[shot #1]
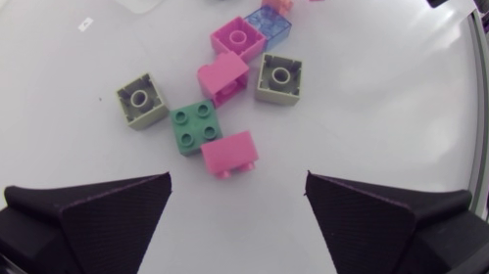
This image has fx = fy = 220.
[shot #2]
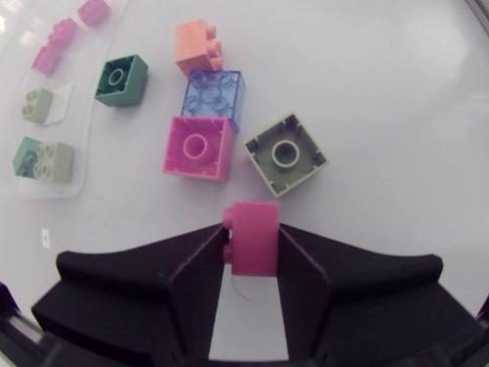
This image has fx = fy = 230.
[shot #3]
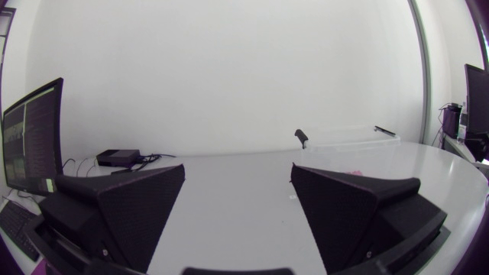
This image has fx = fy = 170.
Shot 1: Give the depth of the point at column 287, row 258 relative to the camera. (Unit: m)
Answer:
0.15 m.
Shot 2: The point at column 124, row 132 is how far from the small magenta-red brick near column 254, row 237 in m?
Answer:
0.20 m.
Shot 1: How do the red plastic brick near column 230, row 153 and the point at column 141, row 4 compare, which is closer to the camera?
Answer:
The red plastic brick near column 230, row 153.
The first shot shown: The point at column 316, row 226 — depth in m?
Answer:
0.16 m.
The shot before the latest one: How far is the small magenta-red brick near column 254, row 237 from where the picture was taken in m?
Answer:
0.10 m.
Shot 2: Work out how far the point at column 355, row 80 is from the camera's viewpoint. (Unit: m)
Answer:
0.20 m.
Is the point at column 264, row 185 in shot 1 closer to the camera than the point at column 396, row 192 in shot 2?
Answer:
Yes.
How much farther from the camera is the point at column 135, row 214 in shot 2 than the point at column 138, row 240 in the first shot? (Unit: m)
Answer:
0.15 m.
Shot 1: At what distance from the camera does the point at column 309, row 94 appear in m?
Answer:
0.18 m.
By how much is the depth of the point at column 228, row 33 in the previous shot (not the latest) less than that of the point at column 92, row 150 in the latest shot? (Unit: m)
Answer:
0.62 m.
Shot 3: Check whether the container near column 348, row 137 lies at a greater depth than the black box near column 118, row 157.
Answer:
No.
